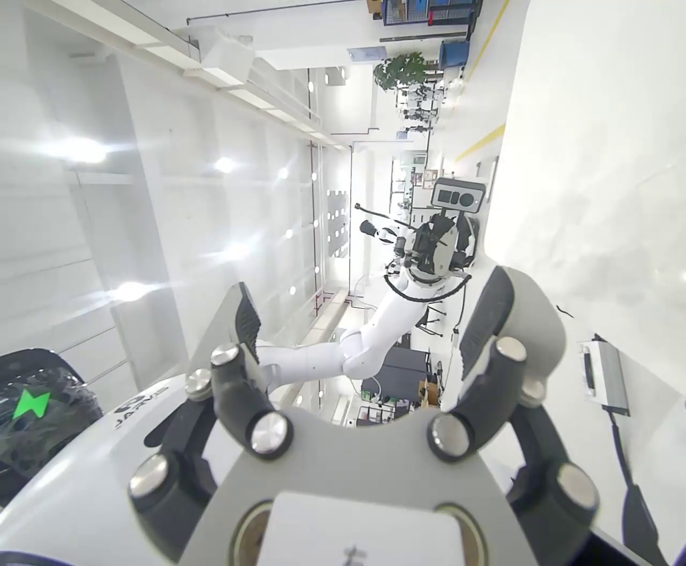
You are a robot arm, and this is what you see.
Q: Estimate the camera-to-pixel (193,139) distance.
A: 13.8ft
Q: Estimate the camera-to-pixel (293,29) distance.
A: 11.9ft
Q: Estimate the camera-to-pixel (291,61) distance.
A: 13.8ft
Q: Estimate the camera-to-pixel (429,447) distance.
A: 0.2ft
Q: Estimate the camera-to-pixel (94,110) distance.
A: 10.2ft
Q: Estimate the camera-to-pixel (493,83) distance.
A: 9.4ft
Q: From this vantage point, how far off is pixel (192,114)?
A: 13.9ft
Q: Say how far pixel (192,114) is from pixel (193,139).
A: 1.5ft
